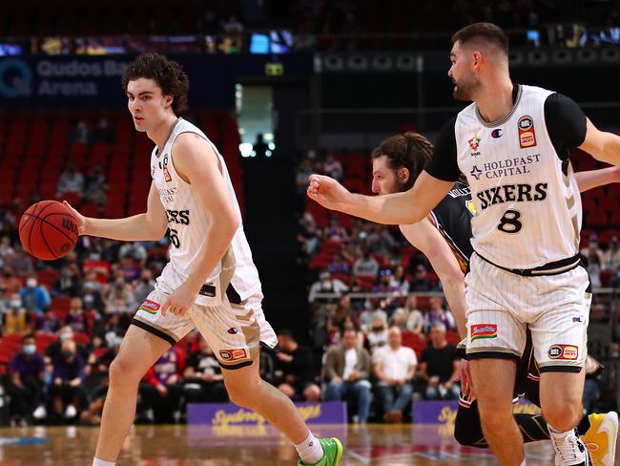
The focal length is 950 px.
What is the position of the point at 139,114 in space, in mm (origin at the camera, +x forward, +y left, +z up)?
(5398, 970, 676)

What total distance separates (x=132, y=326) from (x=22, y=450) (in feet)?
13.6

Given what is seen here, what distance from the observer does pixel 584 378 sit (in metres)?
4.39

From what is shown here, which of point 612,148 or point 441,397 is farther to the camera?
point 441,397

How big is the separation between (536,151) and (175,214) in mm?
2124

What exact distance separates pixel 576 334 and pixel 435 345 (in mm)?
8574

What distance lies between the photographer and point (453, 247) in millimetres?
5457

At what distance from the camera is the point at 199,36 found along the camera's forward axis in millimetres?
21422

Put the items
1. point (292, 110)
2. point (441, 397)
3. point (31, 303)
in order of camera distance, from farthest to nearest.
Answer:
point (292, 110) → point (31, 303) → point (441, 397)

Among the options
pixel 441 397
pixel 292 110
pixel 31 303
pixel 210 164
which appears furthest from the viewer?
pixel 292 110

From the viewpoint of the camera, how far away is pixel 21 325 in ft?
47.3

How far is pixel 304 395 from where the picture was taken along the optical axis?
41.4ft

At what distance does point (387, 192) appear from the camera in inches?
217

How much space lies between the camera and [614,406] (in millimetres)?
12312

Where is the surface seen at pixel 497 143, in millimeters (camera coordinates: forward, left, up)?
(4457, -881, 419)

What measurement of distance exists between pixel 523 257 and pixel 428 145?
1.34 m

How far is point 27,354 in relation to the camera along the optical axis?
1293cm

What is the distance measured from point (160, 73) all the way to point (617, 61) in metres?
18.8

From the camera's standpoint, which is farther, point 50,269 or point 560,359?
point 50,269

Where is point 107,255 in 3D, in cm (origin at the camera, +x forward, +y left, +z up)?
(1719, 368, -41)

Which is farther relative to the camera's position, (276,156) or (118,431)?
(276,156)

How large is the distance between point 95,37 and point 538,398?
1810 cm

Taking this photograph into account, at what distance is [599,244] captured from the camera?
691 inches
